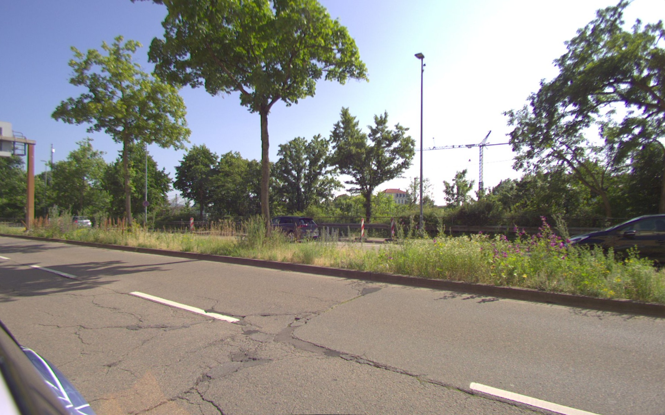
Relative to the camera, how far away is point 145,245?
45.5 ft

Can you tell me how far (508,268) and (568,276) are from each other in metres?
0.98

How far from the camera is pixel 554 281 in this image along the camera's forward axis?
6.24 metres

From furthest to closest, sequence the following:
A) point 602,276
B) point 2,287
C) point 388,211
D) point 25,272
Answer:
1. point 388,211
2. point 25,272
3. point 2,287
4. point 602,276

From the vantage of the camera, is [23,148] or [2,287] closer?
[2,287]

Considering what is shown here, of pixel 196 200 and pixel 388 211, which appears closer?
pixel 388 211

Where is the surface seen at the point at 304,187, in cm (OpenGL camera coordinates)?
(-195, 161, -3003)

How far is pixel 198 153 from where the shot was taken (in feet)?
118

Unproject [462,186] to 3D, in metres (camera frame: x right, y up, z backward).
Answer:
(9.31, 1.36, -23.78)

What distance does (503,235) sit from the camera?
17.8 meters

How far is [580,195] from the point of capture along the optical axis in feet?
65.9

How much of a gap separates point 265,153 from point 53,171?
182 ft

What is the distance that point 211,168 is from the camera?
117 feet

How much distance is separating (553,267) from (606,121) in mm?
15928

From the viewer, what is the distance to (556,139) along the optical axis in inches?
679

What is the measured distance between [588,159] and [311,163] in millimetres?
19768

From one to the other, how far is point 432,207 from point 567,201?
7.55 metres

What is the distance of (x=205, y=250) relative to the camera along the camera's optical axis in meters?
11.8

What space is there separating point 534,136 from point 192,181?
28363 millimetres

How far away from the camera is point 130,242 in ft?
48.0

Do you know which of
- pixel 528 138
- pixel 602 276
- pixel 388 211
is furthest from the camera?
pixel 388 211

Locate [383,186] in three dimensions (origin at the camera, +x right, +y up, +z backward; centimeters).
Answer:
(392, 134, -2388)

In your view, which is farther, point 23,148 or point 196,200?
point 196,200
